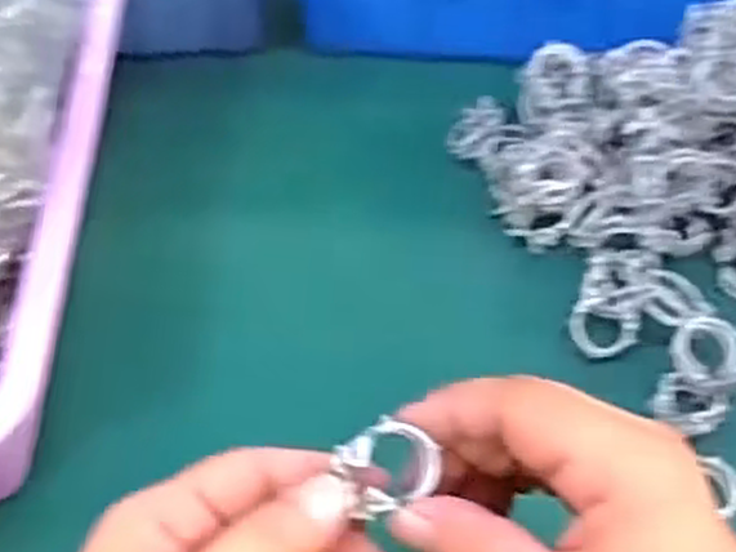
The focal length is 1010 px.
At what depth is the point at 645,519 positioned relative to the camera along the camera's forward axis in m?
0.26

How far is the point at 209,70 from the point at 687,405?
12.60 inches

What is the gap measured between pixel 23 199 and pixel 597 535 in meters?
0.24

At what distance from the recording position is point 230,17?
0.54m

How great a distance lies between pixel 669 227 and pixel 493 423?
199 millimetres

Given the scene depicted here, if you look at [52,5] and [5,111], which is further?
[52,5]

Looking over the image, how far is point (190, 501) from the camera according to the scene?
0.28 metres

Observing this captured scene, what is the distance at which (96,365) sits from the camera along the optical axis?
44.3cm

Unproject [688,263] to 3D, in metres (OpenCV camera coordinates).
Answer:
(0.142, -0.005, 0.442)

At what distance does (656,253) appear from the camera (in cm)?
43.7

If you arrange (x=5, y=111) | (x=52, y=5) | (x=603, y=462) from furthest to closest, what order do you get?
1. (x=52, y=5)
2. (x=5, y=111)
3. (x=603, y=462)

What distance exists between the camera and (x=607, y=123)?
453 millimetres

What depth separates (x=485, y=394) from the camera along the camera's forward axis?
11.05 inches

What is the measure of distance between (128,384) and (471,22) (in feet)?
0.81

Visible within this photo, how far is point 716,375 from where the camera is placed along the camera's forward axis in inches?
15.45

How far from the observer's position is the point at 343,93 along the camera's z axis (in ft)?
1.81

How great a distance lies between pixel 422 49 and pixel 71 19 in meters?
0.19

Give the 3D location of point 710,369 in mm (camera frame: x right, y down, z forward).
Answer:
(135, 37, 393)

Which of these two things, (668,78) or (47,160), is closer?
(47,160)

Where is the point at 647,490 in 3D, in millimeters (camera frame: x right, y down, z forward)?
(72, 55, 256)

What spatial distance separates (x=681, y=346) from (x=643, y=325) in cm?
1.9

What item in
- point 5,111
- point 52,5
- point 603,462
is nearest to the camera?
point 603,462
